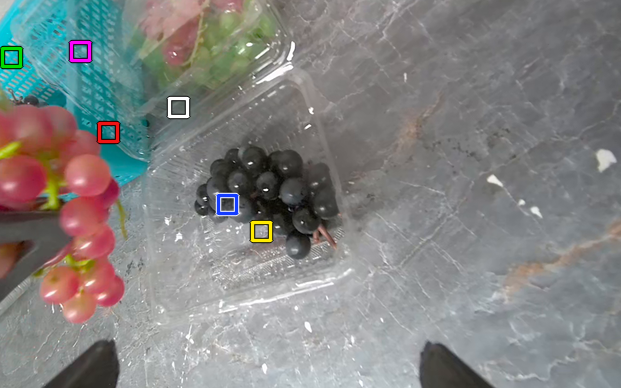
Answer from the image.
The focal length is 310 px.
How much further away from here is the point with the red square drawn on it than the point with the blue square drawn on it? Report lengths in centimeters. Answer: 4.3 cm.
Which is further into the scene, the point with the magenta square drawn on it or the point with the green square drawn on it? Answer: The point with the green square drawn on it.
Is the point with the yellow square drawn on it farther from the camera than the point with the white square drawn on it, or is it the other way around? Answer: The point with the white square drawn on it.
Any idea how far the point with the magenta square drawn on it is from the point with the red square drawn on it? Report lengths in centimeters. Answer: 7.1 cm.
